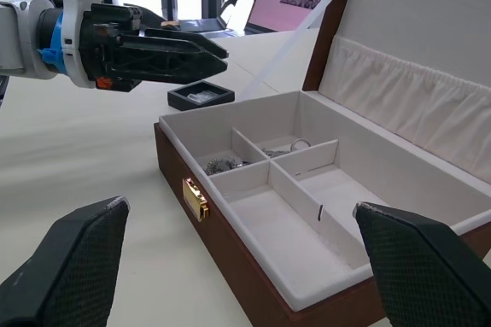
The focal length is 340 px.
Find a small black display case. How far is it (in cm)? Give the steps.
Position in the image: (178, 99)
Edges: (167, 100), (227, 89)
Apparent size = sqrt((227 - 167)^2 + (100 - 89)^2) = 61 px
Real size ≈ 8.6 cm
Distance = focal length * real size / apparent size = 340 * 8.6 / 61 = 47.9 cm
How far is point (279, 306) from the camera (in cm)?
16.5
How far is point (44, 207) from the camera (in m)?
0.29
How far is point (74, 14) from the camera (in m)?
0.23
